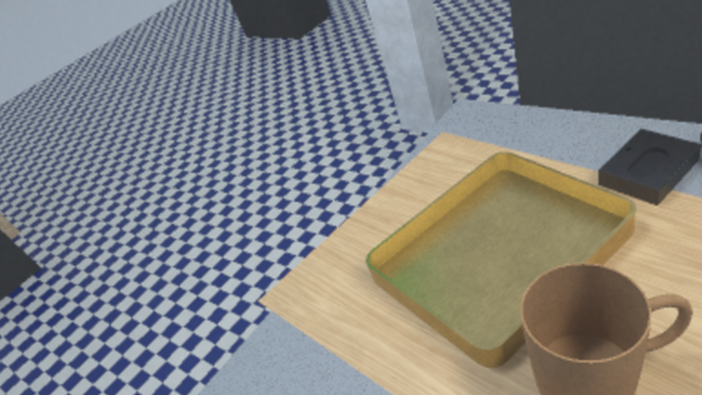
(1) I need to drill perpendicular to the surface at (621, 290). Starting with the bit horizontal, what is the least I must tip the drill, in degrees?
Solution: 1°
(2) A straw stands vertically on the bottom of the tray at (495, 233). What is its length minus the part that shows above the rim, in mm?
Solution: 26 mm
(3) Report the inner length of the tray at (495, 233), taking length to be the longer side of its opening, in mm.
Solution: 227 mm
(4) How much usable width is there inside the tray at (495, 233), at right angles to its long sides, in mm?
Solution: 184 mm
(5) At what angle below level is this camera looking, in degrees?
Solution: 36°
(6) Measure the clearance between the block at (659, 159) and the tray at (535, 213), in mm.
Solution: 31 mm
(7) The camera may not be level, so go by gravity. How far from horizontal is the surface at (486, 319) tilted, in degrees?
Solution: 0°
